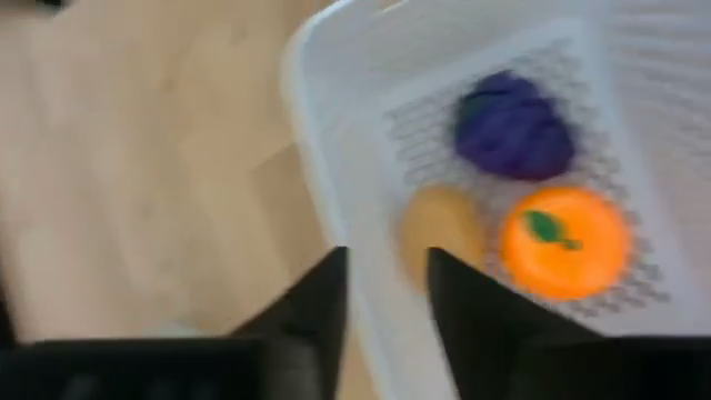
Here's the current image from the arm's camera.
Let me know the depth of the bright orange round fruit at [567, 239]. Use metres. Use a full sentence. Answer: In camera coordinates, the bright orange round fruit at [567, 239] has a depth of 0.16 metres.
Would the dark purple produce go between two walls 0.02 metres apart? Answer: No.
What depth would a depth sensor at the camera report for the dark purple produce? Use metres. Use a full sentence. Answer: The dark purple produce has a depth from the camera of 0.16 metres.
